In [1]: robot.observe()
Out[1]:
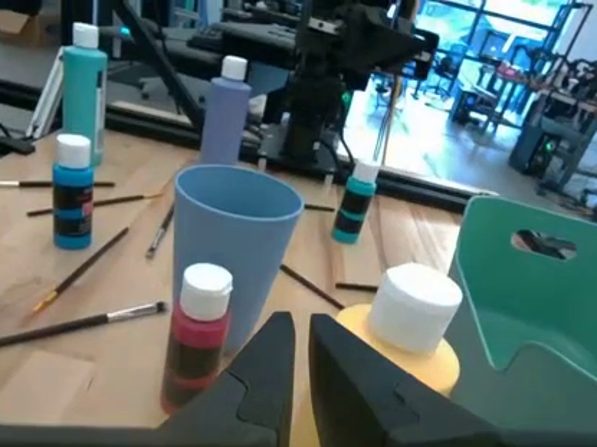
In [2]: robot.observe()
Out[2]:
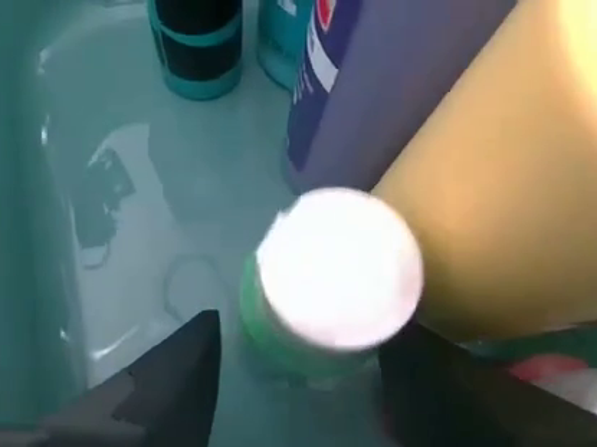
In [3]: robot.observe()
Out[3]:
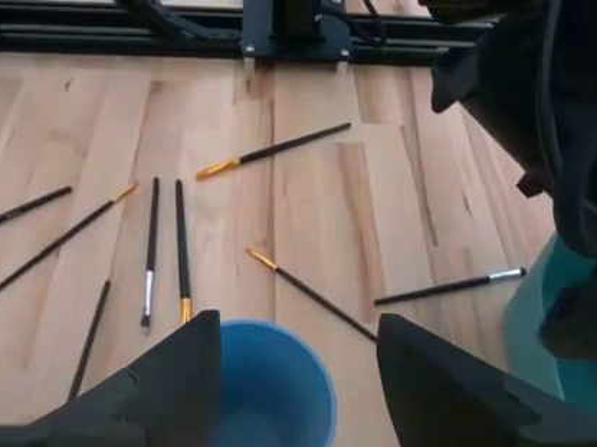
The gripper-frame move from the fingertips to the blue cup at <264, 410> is 0.010m to the left, 0.153m down and 0.168m forward.
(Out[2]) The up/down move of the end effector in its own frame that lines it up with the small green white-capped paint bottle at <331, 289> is 0.025m up.
